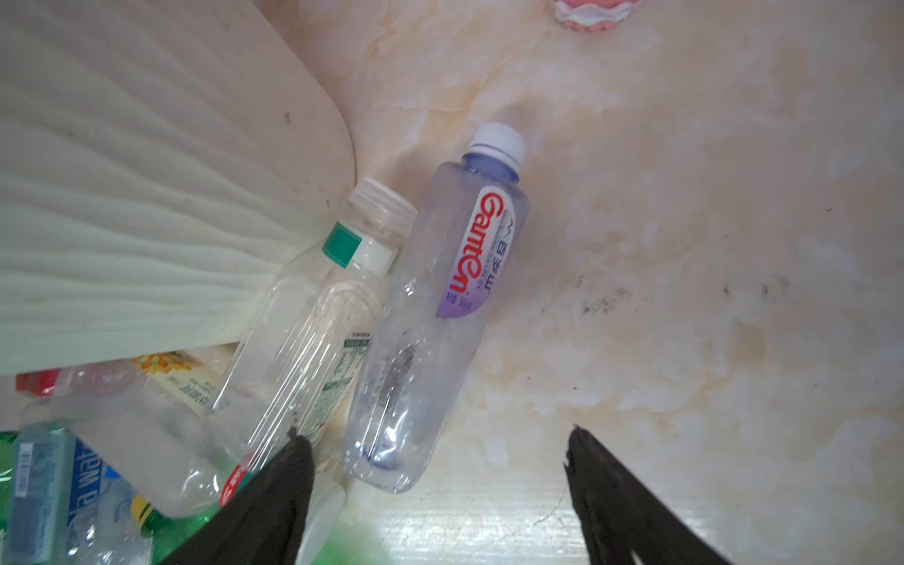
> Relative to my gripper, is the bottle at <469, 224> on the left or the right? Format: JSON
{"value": "right"}
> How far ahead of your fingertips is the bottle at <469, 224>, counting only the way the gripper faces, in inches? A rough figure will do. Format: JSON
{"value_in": 3}
